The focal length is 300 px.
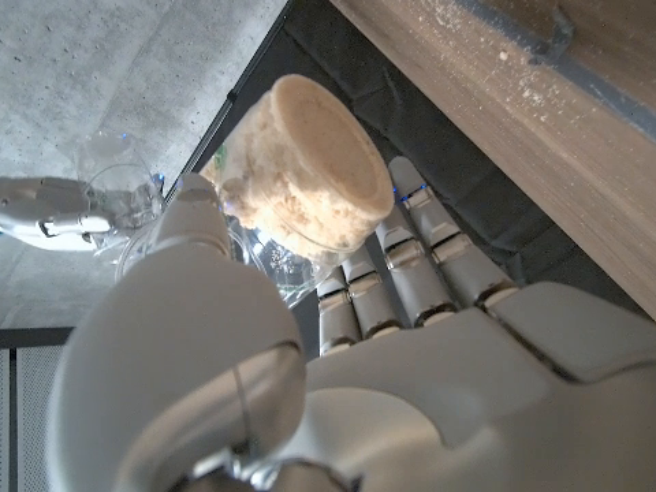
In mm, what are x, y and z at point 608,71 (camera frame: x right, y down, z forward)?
(140, -80, 152)

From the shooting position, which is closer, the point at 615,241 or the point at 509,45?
the point at 509,45

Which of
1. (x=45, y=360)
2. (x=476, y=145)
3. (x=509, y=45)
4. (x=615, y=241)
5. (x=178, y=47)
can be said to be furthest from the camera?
(x=45, y=360)

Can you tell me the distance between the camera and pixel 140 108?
2.821 feet

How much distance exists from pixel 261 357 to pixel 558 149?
298 millimetres

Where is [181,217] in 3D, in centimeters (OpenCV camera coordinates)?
(-4.1, -0.7, 8.5)

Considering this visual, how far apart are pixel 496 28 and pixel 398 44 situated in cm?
26.8

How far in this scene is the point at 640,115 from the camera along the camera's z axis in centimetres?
15.3

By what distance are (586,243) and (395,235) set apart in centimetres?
34.0

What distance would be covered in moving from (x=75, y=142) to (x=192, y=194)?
3.364 feet

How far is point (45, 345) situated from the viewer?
1247 mm

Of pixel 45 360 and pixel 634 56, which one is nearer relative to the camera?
pixel 634 56

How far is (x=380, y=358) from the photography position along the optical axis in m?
0.063

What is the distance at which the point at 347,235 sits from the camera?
0.109 metres

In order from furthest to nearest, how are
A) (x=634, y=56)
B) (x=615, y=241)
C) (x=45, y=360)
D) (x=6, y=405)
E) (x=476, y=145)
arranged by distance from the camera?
1. (x=45, y=360)
2. (x=6, y=405)
3. (x=476, y=145)
4. (x=615, y=241)
5. (x=634, y=56)

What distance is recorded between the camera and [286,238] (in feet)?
0.360

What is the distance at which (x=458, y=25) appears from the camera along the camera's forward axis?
0.252 metres

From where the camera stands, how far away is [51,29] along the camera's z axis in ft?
2.209

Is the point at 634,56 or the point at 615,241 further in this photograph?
the point at 615,241

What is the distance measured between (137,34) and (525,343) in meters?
0.972

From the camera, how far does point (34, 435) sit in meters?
1.063

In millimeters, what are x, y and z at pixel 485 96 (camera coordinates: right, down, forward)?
(156, -136, 303)

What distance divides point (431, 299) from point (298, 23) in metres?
0.863
